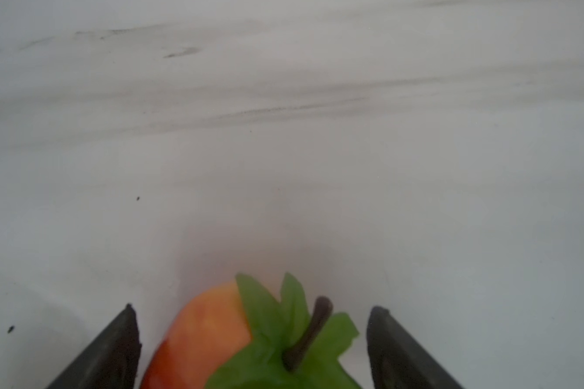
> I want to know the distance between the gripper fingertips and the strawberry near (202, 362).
2 cm
